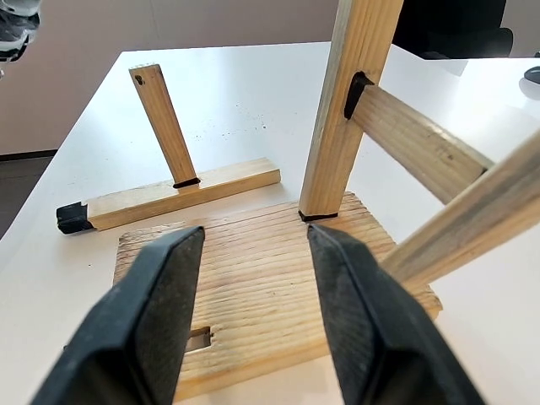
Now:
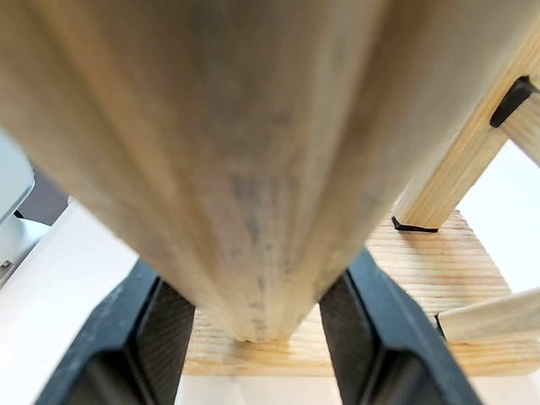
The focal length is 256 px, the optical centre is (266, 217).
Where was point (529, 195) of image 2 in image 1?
[395, 171]
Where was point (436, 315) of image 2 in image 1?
hidden
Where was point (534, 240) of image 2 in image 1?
[404, 202]
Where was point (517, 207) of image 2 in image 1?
[389, 182]
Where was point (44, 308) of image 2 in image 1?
out of view
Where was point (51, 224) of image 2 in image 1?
out of view
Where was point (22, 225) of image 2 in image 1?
out of view
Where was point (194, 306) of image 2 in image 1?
on the gripper
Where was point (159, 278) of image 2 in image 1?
on the gripper
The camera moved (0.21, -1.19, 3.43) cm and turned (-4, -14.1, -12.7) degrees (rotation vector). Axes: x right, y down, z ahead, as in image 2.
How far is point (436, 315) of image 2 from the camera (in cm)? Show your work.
Match in image 1: hidden, so can't triangulate
Depth ≈ 16.4 cm
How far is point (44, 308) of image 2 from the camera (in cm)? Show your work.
Match in image 1: out of view, so can't triangulate
Depth ≈ 18.9 cm
